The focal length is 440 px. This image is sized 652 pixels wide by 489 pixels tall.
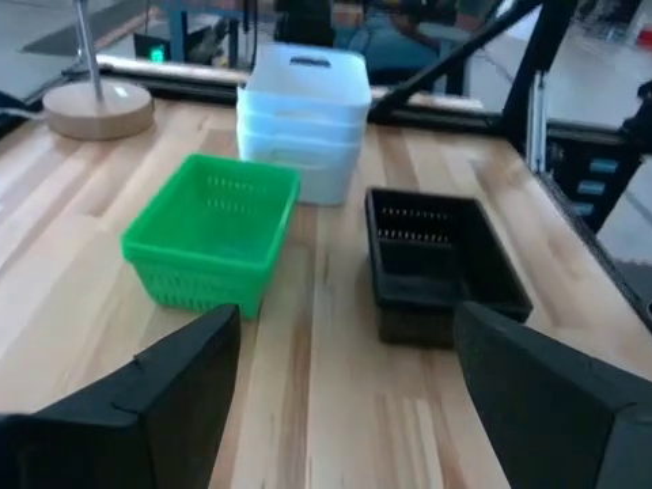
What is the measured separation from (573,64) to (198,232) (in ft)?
12.539

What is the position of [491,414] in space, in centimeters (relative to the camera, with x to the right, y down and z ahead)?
(3.4, 3.5, 9.1)

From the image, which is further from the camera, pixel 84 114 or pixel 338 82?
pixel 84 114

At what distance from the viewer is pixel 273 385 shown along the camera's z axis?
0.320 meters

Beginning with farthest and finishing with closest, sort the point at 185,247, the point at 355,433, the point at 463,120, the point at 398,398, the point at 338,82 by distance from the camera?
the point at 463,120 > the point at 338,82 > the point at 185,247 > the point at 398,398 > the point at 355,433

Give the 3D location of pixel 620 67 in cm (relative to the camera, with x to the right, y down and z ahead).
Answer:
(223.2, -134.8, 338.2)

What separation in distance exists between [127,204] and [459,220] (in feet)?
1.169

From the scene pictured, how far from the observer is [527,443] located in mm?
79

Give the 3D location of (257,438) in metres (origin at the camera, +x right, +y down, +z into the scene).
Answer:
(-0.046, 0.128, 0.287)

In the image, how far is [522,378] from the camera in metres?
0.080

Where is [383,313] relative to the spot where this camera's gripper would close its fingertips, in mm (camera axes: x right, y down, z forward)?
(36, 32, 223)

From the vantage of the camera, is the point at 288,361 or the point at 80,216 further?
the point at 80,216

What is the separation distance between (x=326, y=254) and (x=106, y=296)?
0.206 m

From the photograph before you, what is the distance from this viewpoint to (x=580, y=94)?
2.799 meters

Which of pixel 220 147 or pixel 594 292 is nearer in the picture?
pixel 594 292

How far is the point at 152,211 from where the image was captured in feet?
1.165

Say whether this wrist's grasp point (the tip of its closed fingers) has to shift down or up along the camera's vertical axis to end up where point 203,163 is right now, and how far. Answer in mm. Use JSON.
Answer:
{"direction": "up", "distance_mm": 99}

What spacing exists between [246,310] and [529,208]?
1.334 ft

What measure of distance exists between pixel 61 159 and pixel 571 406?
599mm

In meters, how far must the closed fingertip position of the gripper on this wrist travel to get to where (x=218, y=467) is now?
0.212

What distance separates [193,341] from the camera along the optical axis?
8.0 cm

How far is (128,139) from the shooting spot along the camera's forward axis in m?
0.590

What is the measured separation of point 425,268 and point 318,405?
7.55 inches

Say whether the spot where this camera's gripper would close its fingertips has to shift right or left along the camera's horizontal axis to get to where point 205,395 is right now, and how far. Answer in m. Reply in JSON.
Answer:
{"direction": "left", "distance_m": 0.029}

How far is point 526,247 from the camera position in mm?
501

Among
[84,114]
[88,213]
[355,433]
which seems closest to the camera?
[355,433]

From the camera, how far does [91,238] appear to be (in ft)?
1.384
